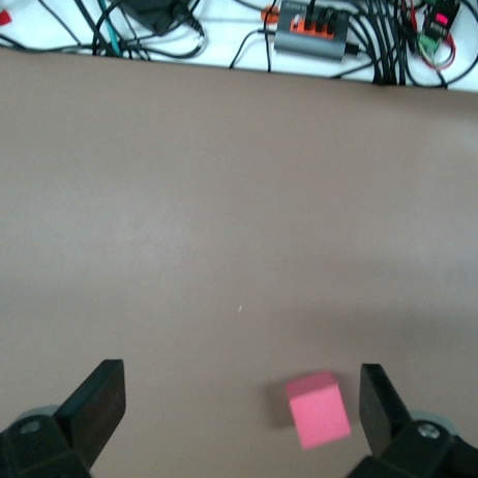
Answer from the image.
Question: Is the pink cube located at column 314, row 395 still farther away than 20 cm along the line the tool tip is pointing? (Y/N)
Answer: Y.

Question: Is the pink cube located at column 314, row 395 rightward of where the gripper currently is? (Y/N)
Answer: Y.

